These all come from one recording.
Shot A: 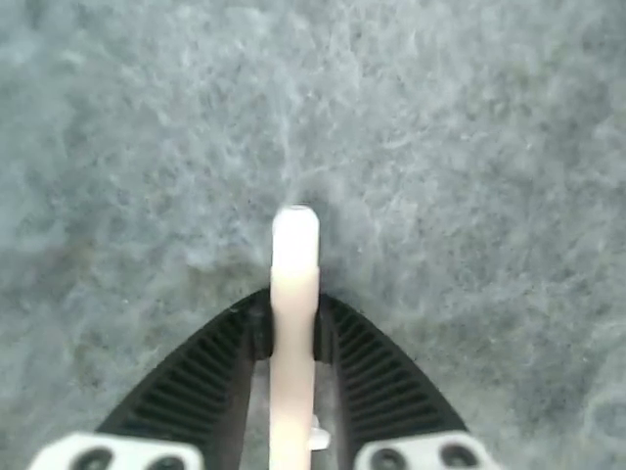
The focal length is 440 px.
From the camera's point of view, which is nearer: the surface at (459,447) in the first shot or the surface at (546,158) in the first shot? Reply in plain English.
Out of the surface at (459,447) in the first shot and the surface at (546,158) in the first shot, closest to the camera is the surface at (459,447) in the first shot.
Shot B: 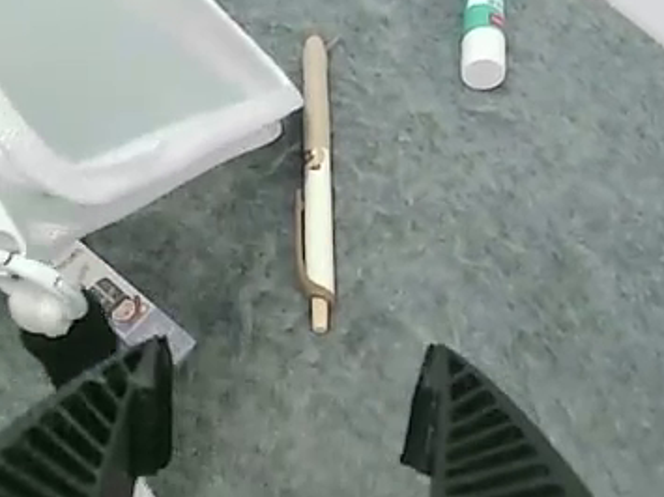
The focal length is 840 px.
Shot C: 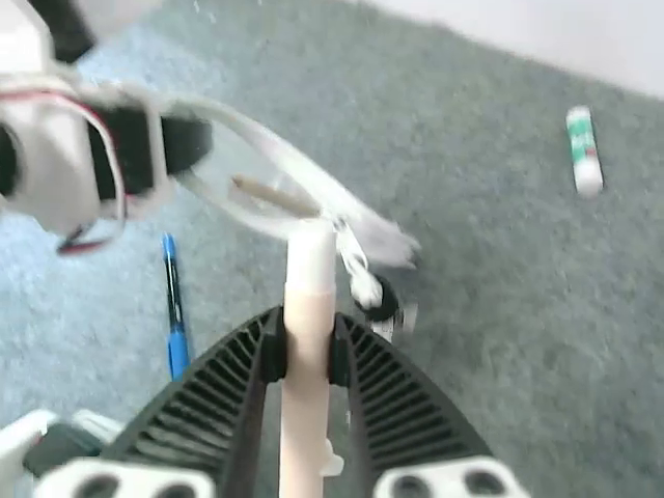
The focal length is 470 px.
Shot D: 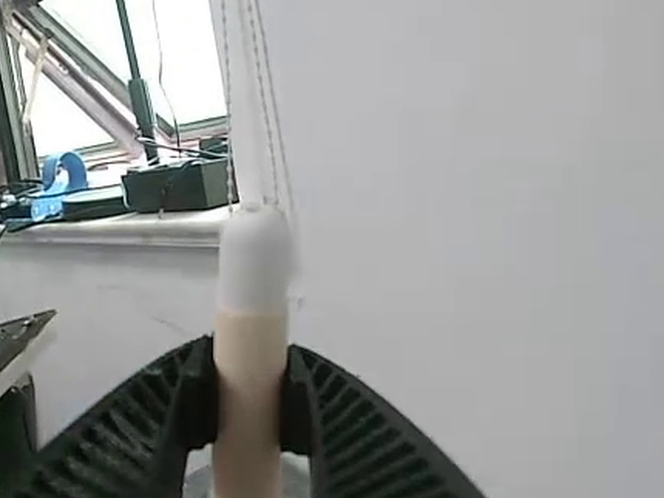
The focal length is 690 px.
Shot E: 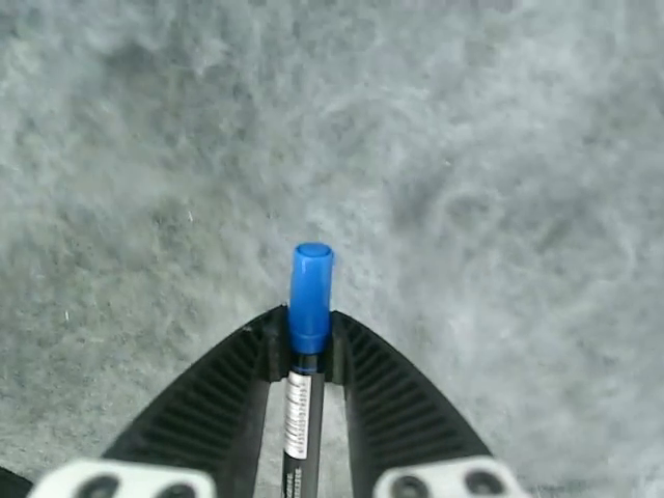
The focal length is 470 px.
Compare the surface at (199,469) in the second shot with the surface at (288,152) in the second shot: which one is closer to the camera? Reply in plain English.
Weighing the surface at (199,469) in the second shot against the surface at (288,152) in the second shot for camera distance, the nearer is the surface at (199,469) in the second shot.
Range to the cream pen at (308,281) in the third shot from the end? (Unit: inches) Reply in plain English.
Along the camera's viewing axis, the cream pen at (308,281) in the third shot from the end is 4.9 inches out.
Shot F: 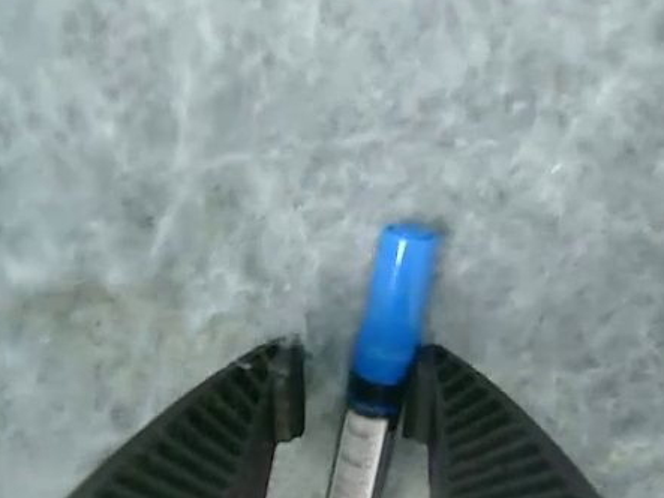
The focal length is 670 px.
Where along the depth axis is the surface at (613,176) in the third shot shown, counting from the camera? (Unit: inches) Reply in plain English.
The distance from the camera to the surface at (613,176) in the third shot shown comes out to 17.4 inches.
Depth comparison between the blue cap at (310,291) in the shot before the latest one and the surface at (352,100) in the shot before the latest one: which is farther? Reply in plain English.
Of the blue cap at (310,291) in the shot before the latest one and the surface at (352,100) in the shot before the latest one, the one sitting further away is the surface at (352,100) in the shot before the latest one.
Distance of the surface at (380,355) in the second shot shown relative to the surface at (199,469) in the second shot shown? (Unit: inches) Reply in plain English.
Measured in 3D, the distance from the surface at (199,469) in the second shot shown to the surface at (380,355) in the second shot shown is 3.1 inches.
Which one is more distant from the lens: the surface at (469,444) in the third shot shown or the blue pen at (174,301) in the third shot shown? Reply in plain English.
Of the surface at (469,444) in the third shot shown and the blue pen at (174,301) in the third shot shown, the more distant from the viewpoint is the blue pen at (174,301) in the third shot shown.
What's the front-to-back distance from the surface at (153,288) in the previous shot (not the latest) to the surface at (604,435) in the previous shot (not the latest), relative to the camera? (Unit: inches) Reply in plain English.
The front-to-back separation from the surface at (153,288) in the previous shot (not the latest) back to the surface at (604,435) in the previous shot (not the latest) is 1.2 inches.
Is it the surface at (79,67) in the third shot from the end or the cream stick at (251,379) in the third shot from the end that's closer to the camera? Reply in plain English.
Between the surface at (79,67) in the third shot from the end and the cream stick at (251,379) in the third shot from the end, the one more in the foreground is the cream stick at (251,379) in the third shot from the end.
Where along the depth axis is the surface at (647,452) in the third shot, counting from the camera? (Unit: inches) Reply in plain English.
The distance between the lens and the surface at (647,452) in the third shot is 12.6 inches.
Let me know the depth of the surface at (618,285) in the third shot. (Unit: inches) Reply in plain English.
The picture puts the surface at (618,285) in the third shot at a depth of 15.1 inches.
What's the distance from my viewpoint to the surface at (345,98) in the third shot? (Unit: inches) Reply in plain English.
From the lens, the surface at (345,98) in the third shot is about 21.7 inches away.
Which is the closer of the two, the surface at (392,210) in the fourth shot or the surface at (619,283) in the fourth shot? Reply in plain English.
Looking at the surface at (392,210) in the fourth shot and the surface at (619,283) in the fourth shot, what sits nearer the lens is the surface at (619,283) in the fourth shot.
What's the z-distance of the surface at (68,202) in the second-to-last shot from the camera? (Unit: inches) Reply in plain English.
The camera sees the surface at (68,202) in the second-to-last shot at a depth of 6.4 inches.
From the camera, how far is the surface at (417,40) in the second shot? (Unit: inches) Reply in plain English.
The surface at (417,40) in the second shot is at a depth of 15.9 inches.
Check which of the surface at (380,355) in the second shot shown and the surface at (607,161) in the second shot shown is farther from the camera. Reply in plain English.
Depth comparison of the surface at (380,355) in the second shot shown and the surface at (607,161) in the second shot shown: the farther is the surface at (607,161) in the second shot shown.
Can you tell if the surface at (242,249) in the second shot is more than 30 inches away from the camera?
no
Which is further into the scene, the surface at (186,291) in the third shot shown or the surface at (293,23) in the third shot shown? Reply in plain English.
For the surface at (186,291) in the third shot shown versus the surface at (293,23) in the third shot shown, the deeper object is the surface at (293,23) in the third shot shown.
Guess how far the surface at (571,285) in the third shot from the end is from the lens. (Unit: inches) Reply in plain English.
The camera is separated from the surface at (571,285) in the third shot from the end by 20.8 inches.
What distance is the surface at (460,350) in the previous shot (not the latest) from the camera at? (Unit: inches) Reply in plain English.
The distance from the camera to the surface at (460,350) in the previous shot (not the latest) is 7.4 inches.
